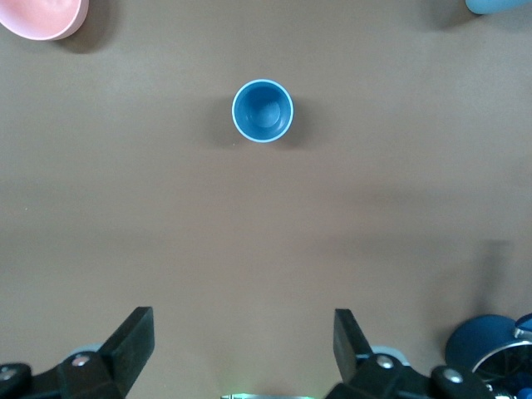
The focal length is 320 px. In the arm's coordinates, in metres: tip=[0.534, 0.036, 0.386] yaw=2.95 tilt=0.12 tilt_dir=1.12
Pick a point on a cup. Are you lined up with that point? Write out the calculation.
Cup: pixel (263, 105)
Spot straight below the gripper: (266, 183)
Gap right in the picture: about -0.003 m
Gap up in the picture: about 0.126 m
Picture right, in the arm's axes = (cos(yaw), sin(yaw)) = (cos(2.95), sin(2.95)) = (-0.982, 0.190)
Picture up, in the arm's axes = (-sin(yaw), cos(yaw)) = (-0.190, -0.982)
Move = gap right * picture right + gap up * picture up = -0.003 * (-0.982, 0.190) + 0.126 * (-0.190, -0.982) = (-0.021, -0.124) m
Target = tip + move = (0.534, 0.036) + (-0.021, -0.124) = (0.513, -0.088) m
Length of the move = sqrt((-0.021)^2 + (-0.124)^2) = 0.126 m
Lined up (within 0.02 m)? 0.126 >= 0.02, so no
